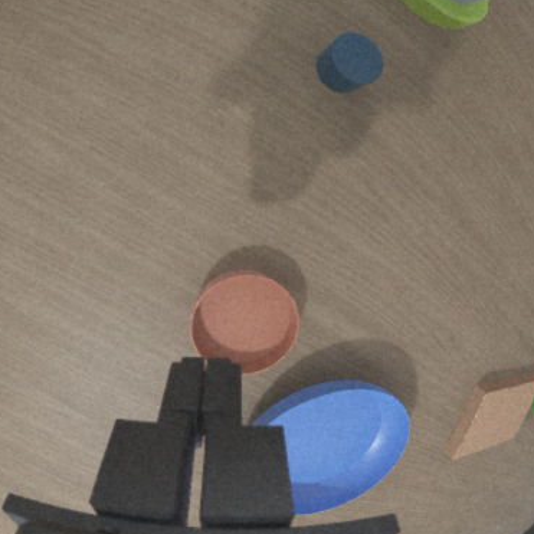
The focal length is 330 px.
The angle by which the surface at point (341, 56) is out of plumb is 89 degrees.
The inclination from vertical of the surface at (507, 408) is 90 degrees.
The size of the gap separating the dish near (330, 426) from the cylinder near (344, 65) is 6.7 inches.
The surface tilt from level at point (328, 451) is 0 degrees.
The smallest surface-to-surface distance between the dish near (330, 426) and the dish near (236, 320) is 1.0 inches.
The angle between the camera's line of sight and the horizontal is 71 degrees.
